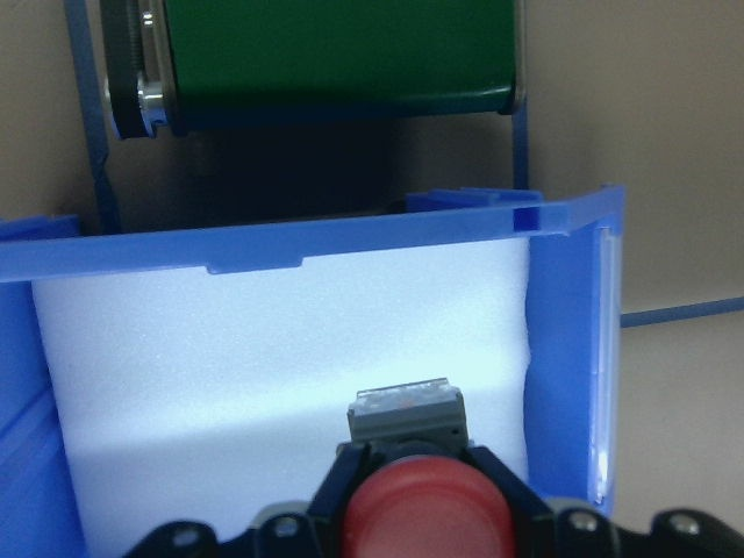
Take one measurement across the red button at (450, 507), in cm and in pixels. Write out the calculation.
Real size ≈ 3.7 cm
Edges: (348, 507), (507, 507)
Size in pixels = 507 - 348 = 159 px
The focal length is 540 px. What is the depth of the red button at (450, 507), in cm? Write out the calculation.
Depth = focal length * real size / size in pixels = 540 * 3.7 / 159 = 12.6 cm
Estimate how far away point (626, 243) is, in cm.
35.4
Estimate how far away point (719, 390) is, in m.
0.39
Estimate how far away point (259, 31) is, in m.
0.22
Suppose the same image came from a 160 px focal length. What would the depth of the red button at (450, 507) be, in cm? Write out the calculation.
Depth = focal length * real size / size in pixels = 160 * 3.7 / 159 = 3.7 cm
